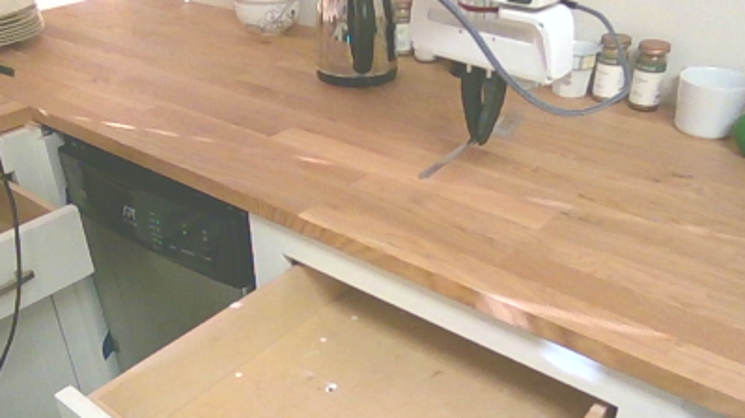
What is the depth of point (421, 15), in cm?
83.0
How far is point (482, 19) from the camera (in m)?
0.775
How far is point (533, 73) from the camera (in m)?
0.756
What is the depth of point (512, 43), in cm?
75.8
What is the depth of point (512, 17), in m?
0.742
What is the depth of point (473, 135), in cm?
86.1
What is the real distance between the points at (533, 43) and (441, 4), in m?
0.122
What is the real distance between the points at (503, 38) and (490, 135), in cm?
12.8
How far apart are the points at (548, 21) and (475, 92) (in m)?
0.137
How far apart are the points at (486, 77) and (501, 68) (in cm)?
3.0
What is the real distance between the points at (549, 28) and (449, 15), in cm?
13.3
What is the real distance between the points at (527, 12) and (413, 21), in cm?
16.1
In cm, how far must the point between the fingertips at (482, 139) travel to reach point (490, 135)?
1.2
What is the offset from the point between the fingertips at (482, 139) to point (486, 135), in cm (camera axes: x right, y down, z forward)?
0.1, -0.2, -1.6
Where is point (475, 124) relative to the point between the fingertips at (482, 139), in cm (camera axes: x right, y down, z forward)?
-1.2, -1.5, -1.6
